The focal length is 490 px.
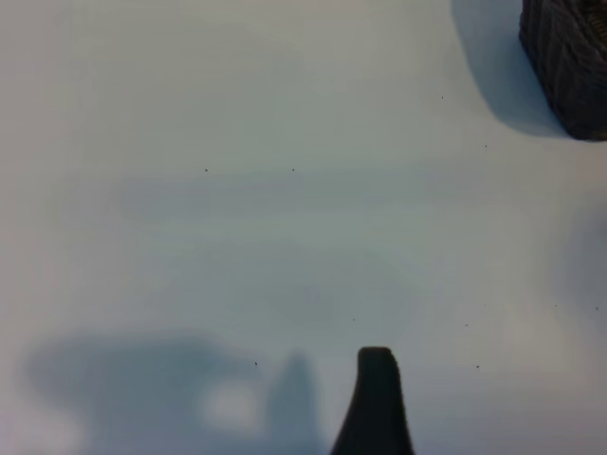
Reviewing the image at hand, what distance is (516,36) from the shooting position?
390 millimetres

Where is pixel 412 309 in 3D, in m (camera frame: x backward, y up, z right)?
(-0.277, -0.053, 0.058)

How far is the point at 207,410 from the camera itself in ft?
0.818

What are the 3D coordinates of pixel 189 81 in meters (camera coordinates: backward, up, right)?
(-0.355, 0.097, -0.087)

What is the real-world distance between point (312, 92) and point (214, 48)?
85 millimetres

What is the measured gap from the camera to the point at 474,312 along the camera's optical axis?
0.277m

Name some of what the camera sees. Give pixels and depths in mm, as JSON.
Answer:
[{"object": "basket", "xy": [566, 67], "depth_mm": 325}]

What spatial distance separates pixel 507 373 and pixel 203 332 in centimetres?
16.4

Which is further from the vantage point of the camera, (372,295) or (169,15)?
(169,15)

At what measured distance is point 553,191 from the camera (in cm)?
32.0

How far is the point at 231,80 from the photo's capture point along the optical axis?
357mm

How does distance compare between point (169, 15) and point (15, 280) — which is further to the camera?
point (169, 15)

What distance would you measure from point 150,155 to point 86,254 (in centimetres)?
7.6

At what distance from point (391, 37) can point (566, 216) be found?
0.611 ft

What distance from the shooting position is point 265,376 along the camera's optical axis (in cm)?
25.8

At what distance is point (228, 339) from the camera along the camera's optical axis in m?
0.266

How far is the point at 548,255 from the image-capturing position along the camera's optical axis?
29.7cm
